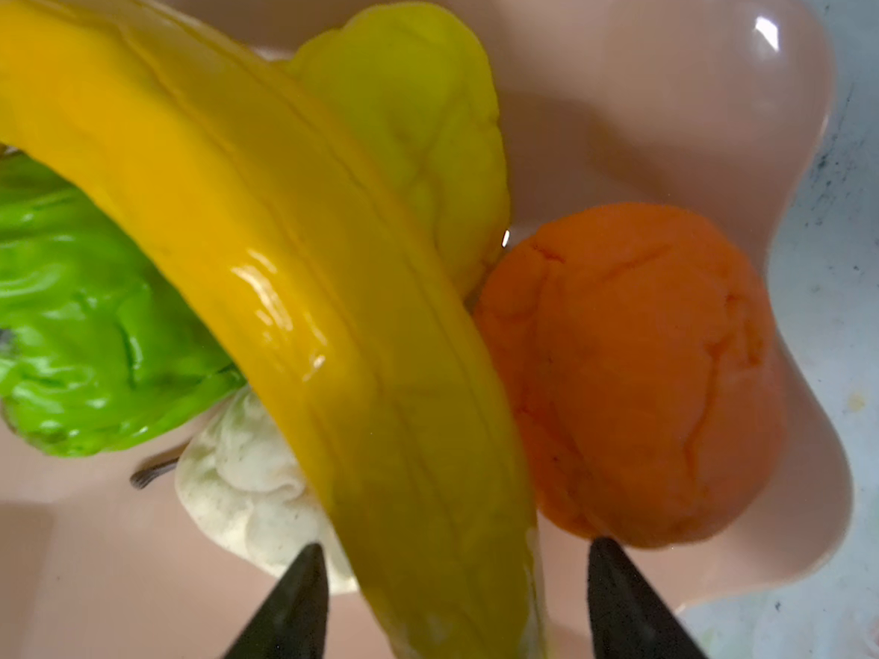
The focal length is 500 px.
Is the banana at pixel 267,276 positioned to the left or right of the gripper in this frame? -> Left
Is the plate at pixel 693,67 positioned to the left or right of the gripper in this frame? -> Right
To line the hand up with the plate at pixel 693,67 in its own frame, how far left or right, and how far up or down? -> Right by 0.057 m and up by 0.076 m
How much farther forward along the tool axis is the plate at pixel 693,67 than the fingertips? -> 0.061 m
